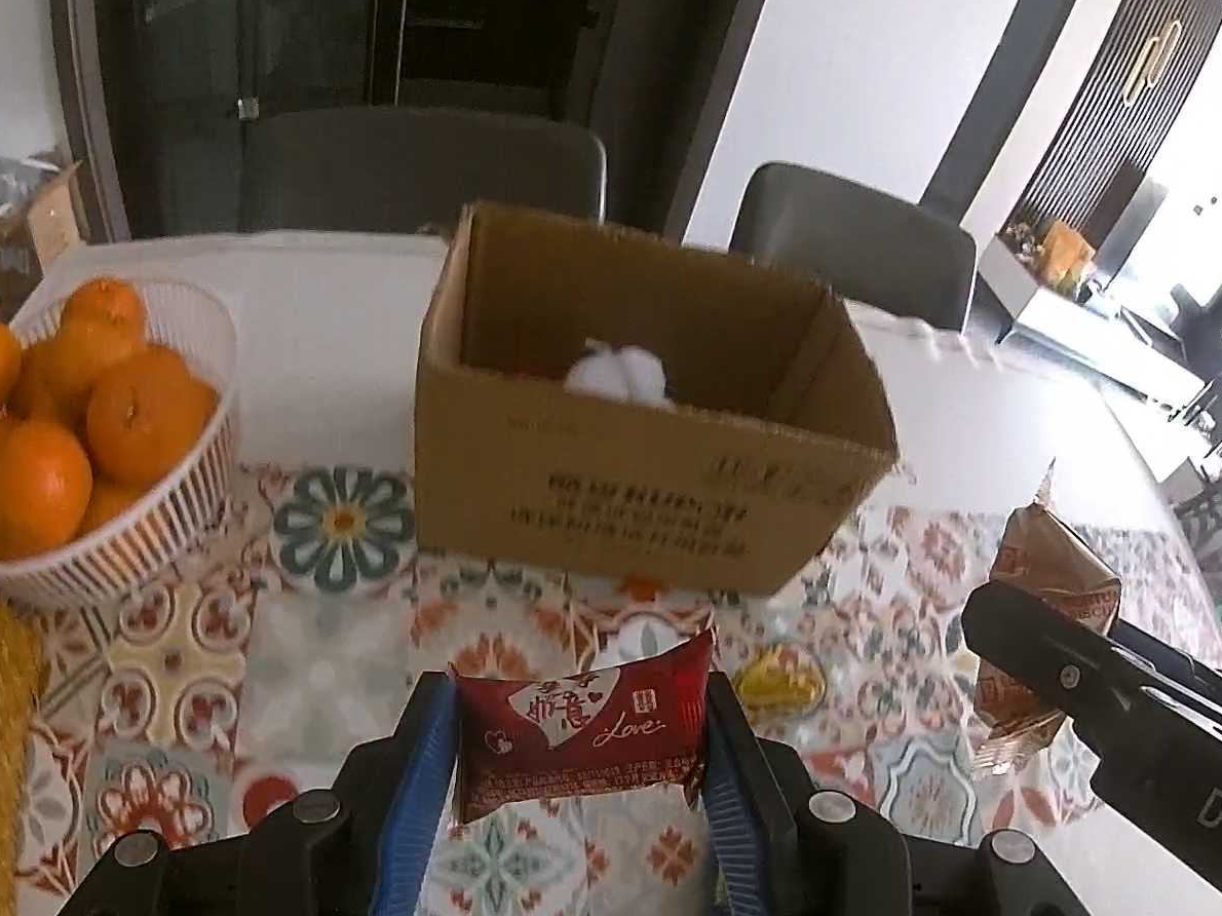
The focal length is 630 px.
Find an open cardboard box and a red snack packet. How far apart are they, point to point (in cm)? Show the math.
Open cardboard box: pixel (642, 510), depth ≈ 32.3 cm
Red snack packet: pixel (580, 731), depth ≈ 10.7 cm
Gap in the image plane ≈ 5.7 cm
Depth gap = 32.3 − 10.7 = 21.6 cm
Straight-line distance = √(gap in the image plane² + depth gap²) = √(5.7² + 21.6²) = 22.3 cm
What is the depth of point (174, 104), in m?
1.047
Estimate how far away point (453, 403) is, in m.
0.266
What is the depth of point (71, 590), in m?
0.280
